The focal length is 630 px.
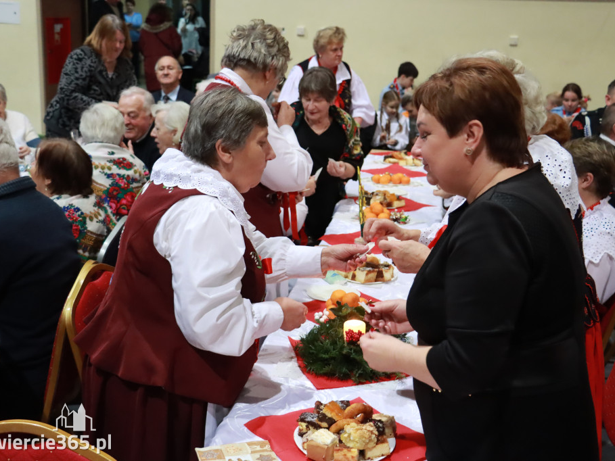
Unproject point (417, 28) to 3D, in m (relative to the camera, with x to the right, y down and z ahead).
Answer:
(1.71, -3.16, 9.80)

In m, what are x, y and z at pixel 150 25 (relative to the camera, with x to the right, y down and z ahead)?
(-2.27, -2.96, 9.06)

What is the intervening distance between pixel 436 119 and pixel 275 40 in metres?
1.64

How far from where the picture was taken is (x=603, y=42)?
9506 millimetres

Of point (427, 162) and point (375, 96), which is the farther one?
point (375, 96)

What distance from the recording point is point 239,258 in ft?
5.08

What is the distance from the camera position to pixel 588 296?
2.14m

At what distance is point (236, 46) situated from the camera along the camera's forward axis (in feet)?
8.65

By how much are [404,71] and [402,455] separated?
8434mm

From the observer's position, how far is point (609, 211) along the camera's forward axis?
323 cm

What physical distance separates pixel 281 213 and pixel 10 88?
25.3 ft

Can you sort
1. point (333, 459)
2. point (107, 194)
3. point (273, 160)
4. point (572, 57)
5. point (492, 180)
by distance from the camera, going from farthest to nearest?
point (572, 57), point (107, 194), point (273, 160), point (333, 459), point (492, 180)

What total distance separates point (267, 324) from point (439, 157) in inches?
27.6

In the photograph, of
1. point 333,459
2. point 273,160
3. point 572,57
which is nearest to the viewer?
point 333,459

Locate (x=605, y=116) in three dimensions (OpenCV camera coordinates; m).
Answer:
(2.27, -0.87, 4.76)

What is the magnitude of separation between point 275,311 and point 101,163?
2210 mm

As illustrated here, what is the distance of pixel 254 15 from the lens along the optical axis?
976cm

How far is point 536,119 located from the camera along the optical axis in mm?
1933

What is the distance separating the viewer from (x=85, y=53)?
17.1 feet

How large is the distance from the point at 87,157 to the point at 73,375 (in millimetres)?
1258

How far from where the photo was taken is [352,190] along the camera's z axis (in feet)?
14.9

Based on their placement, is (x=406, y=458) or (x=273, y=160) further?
(x=273, y=160)
